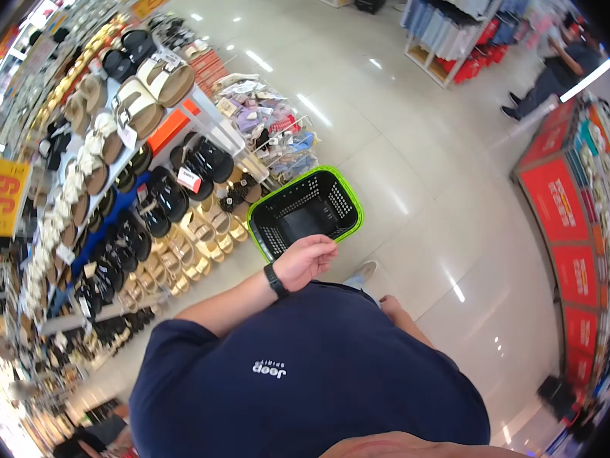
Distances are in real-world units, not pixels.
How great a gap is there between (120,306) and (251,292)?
1472 millimetres

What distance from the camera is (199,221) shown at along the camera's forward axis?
1048 mm

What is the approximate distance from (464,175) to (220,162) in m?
2.278

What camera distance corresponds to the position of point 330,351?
0.282m

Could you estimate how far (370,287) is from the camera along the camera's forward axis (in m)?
1.551

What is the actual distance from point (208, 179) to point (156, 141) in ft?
0.834

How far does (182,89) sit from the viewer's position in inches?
13.81

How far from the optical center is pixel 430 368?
0.813ft

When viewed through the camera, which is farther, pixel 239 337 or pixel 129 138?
pixel 129 138

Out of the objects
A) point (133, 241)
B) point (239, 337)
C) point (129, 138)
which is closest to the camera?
point (239, 337)

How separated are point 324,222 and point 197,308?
1352mm

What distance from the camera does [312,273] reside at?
1.533 ft

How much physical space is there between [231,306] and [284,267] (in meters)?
0.120

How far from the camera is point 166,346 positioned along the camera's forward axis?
0.842ft

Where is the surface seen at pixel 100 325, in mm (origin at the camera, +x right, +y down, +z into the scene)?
(-1547, 731, 1152)

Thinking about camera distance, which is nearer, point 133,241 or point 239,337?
point 239,337

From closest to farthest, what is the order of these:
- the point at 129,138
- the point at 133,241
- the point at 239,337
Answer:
the point at 239,337
the point at 129,138
the point at 133,241

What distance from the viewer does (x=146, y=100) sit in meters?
0.343

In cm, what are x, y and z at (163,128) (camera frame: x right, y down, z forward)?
(-48.6, -35.3, 65.1)

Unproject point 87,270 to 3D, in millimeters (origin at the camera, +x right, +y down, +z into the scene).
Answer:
(-993, 186, 712)

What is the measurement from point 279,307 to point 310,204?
1291 mm

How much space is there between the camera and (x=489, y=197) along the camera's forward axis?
2038 mm
